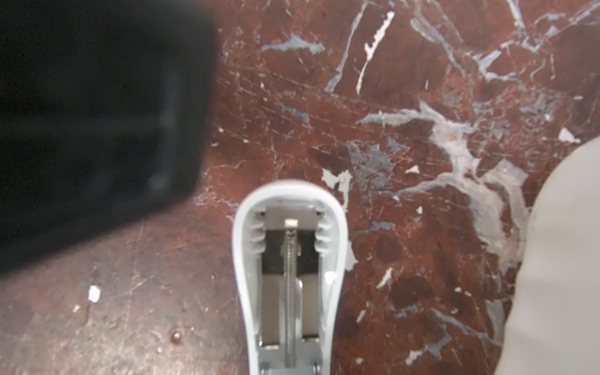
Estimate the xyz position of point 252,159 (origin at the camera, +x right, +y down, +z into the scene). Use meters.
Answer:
(-0.016, -0.009, 0.125)

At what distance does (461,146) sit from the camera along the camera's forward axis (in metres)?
0.124

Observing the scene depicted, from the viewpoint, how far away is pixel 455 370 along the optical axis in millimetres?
116

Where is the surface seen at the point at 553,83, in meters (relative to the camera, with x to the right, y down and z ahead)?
(0.097, -0.037, 0.127)

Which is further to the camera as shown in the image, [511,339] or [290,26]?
[290,26]

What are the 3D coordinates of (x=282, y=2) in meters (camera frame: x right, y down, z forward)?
(-0.006, -0.062, 0.131)

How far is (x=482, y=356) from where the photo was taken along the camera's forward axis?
11.6cm

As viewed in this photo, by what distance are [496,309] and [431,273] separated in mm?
27

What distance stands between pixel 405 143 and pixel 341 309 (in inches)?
2.35

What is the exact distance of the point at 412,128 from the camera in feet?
0.411

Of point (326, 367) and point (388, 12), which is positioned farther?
point (388, 12)

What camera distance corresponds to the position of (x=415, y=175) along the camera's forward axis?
12.3 centimetres

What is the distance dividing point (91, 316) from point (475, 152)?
0.142 metres

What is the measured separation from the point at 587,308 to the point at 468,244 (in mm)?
47

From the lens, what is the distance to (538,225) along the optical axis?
0.365 ft

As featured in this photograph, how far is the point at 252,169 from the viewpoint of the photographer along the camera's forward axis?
0.407ft

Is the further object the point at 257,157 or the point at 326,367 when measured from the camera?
the point at 257,157

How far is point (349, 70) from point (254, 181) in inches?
1.99

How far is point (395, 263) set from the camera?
120 mm

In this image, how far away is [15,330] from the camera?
119 mm

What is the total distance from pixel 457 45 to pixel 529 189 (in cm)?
5.7
